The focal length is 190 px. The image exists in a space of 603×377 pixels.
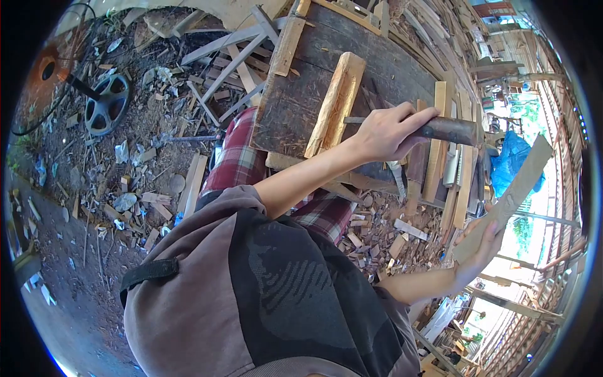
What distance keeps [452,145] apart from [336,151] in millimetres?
523

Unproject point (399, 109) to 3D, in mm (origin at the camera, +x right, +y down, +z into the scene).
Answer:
(135, -112, 218)

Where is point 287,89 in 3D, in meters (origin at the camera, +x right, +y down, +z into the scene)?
(-0.022, -0.197, 0.331)

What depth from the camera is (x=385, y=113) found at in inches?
9.26

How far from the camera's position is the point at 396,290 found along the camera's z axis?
0.33m

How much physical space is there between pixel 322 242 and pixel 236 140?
1.193 feet

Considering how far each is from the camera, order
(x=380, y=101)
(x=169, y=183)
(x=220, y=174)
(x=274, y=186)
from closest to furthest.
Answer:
(x=274, y=186), (x=380, y=101), (x=220, y=174), (x=169, y=183)

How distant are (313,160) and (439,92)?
542 mm

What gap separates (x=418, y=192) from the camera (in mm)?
456

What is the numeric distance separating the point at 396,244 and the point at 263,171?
146.7cm

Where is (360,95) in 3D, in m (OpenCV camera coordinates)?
(0.139, -0.222, 0.383)

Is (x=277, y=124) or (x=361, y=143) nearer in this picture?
(x=361, y=143)

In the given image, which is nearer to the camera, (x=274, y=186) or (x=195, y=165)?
(x=274, y=186)

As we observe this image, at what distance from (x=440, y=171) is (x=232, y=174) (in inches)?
23.90

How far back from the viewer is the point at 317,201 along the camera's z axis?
0.63 m

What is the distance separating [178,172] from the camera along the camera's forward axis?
0.87m

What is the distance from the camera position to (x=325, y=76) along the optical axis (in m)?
0.35

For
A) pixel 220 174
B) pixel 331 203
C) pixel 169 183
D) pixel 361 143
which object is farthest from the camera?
pixel 169 183

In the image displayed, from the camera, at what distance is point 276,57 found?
302mm

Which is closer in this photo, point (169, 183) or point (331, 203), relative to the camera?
point (331, 203)

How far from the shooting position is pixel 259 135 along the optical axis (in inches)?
13.17

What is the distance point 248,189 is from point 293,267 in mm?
161

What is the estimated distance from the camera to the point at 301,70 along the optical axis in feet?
1.08
